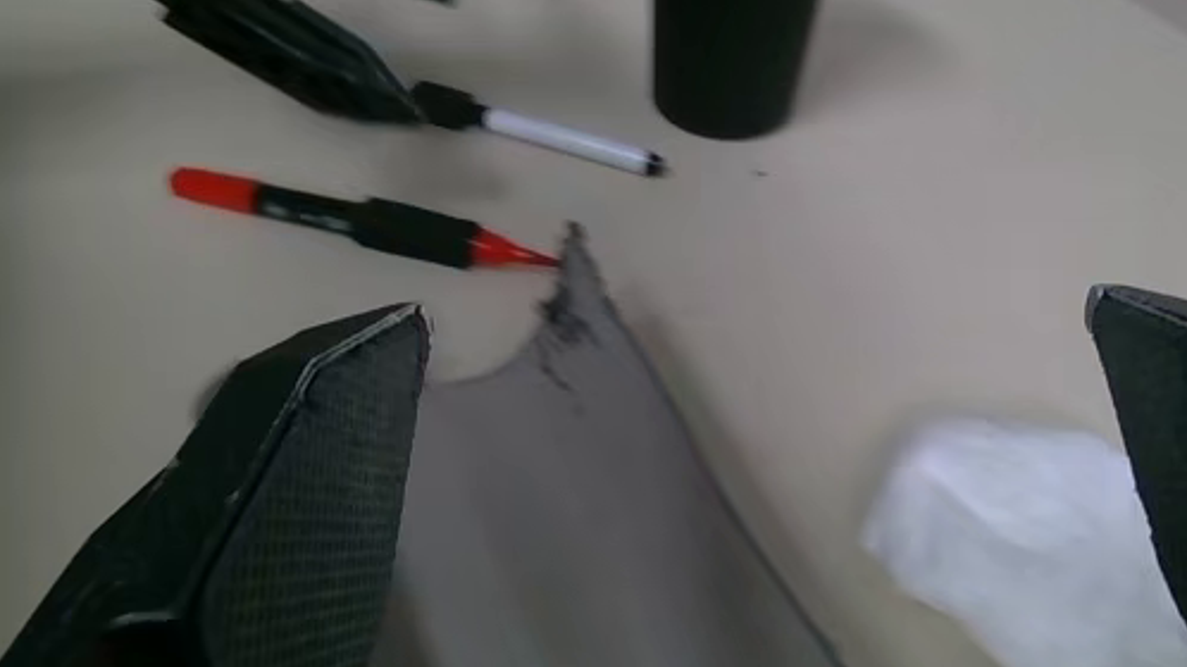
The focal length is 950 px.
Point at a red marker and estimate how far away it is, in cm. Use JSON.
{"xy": [387, 227], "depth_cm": 29.4}
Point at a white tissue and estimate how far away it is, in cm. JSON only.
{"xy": [1011, 525], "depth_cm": 22.4}
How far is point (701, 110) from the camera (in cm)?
36.2
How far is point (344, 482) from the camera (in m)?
0.076
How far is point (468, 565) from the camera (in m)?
0.214
